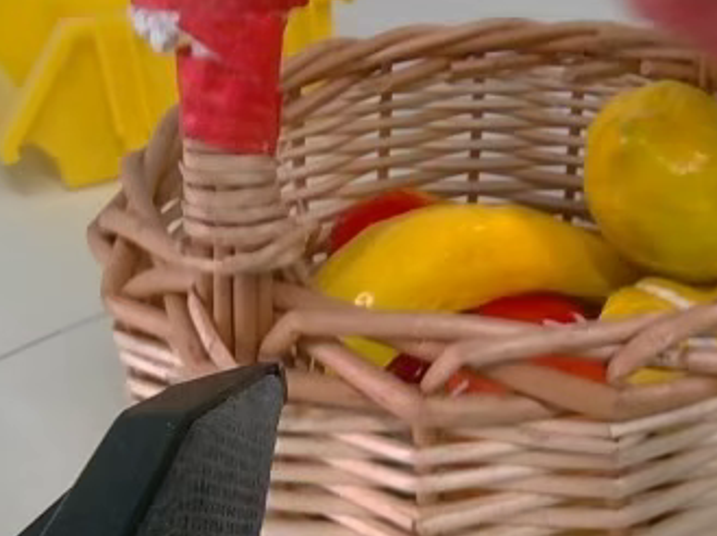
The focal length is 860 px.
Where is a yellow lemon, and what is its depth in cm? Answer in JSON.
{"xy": [681, 179], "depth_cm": 23.5}
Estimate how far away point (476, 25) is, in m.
0.28
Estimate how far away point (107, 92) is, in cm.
38.2
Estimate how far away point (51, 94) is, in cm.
37.5
